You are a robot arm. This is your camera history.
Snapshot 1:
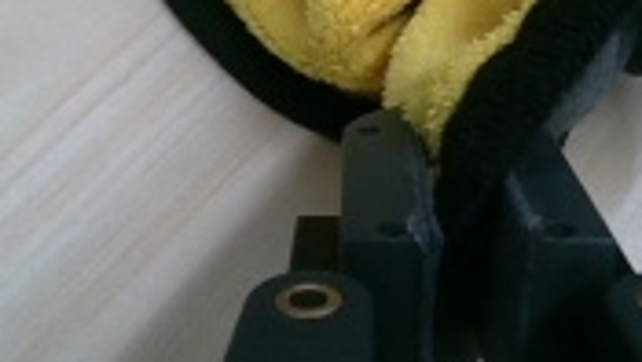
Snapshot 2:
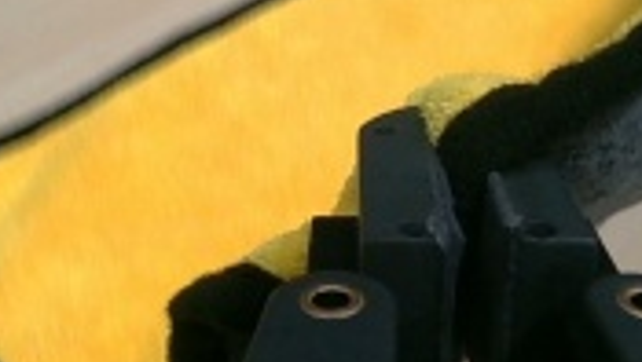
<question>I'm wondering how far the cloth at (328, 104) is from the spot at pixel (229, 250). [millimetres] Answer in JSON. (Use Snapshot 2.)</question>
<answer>{"answer_mm": 73}</answer>
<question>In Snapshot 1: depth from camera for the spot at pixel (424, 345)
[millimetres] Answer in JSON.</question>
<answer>{"answer_mm": 79}</answer>
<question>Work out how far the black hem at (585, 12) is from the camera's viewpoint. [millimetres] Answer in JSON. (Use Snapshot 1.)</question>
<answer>{"answer_mm": 87}</answer>
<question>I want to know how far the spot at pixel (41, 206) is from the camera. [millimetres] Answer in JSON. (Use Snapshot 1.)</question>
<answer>{"answer_mm": 156}</answer>
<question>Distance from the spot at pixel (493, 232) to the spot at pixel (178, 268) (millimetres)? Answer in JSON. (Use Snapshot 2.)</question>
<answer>{"answer_mm": 172}</answer>
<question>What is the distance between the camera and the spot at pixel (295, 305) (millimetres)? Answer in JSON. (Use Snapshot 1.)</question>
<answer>{"answer_mm": 73}</answer>
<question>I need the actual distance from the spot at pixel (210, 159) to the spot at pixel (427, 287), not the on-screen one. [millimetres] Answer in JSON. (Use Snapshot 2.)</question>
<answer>{"answer_mm": 199}</answer>
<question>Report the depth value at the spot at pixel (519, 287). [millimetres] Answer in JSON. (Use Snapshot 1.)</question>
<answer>{"answer_mm": 78}</answer>
